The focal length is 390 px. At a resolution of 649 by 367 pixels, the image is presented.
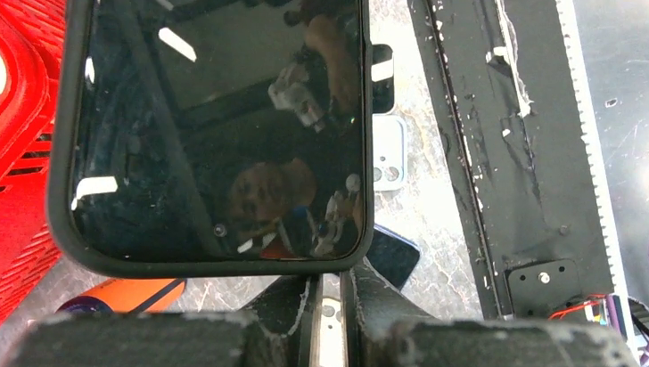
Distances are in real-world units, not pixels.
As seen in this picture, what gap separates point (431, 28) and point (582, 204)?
23.8 centimetres

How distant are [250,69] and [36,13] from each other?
0.212 metres

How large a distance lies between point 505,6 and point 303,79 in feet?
1.177

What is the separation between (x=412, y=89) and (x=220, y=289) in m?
0.308

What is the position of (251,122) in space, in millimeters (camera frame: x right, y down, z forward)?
(-18, -15, 96)

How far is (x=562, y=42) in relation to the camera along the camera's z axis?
0.370 m

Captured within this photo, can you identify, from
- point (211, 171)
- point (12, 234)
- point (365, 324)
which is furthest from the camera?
point (12, 234)

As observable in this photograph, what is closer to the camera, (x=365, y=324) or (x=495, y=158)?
(x=365, y=324)

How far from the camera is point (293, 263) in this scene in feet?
0.314

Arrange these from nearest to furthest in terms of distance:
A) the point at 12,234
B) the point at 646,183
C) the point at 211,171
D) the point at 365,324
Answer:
1. the point at 365,324
2. the point at 211,171
3. the point at 12,234
4. the point at 646,183

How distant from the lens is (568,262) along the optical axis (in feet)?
1.264

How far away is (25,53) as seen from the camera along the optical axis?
0.184m

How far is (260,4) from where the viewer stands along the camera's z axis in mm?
98

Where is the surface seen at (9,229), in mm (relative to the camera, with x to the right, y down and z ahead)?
(-239, 35, 296)

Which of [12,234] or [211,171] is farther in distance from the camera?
[12,234]

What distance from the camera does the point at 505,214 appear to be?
39.6 cm

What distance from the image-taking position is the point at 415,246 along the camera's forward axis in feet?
1.344

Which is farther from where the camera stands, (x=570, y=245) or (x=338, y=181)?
(x=570, y=245)

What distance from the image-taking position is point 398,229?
1.353 feet

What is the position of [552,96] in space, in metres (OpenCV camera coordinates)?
(0.227, -0.087, 0.376)

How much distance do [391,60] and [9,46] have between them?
0.994 feet

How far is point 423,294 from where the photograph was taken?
0.417 meters

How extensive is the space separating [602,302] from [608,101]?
0.210 metres
